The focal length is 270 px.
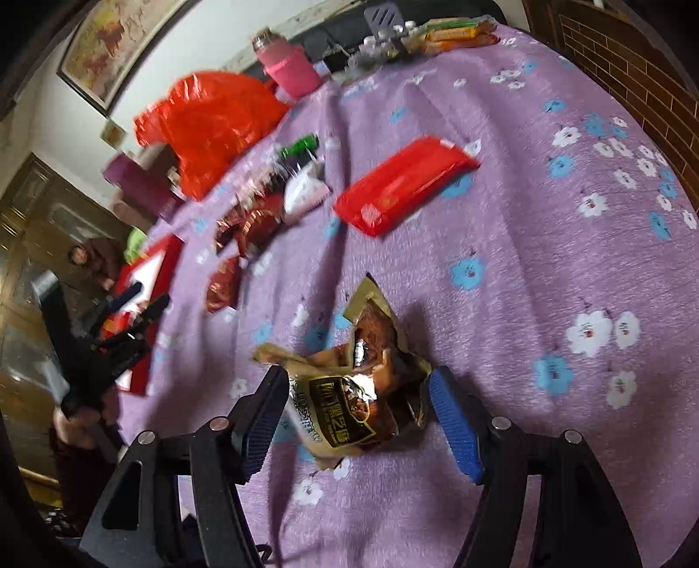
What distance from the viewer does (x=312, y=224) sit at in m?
0.226

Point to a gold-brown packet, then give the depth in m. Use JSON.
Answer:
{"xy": [349, 393], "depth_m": 0.112}

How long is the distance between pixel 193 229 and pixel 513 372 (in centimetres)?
46.1

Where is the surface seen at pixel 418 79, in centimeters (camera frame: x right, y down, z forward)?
(8.1, -29.0, 25.6)

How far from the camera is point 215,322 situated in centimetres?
24.5

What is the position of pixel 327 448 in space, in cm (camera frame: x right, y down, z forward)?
(-1.4, 6.9, 11.1)

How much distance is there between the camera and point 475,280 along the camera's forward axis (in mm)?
142

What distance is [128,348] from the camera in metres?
0.170

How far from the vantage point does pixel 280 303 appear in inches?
8.24

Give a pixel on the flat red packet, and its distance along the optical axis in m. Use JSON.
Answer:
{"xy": [401, 183], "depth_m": 0.183}

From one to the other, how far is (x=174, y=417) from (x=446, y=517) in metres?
0.273

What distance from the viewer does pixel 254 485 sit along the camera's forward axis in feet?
0.487

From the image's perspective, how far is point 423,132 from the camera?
0.210 metres

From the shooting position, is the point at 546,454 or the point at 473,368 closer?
the point at 546,454

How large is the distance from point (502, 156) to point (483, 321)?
5.11 inches

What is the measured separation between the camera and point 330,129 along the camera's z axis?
0.872ft

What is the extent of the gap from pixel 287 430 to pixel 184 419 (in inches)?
5.70
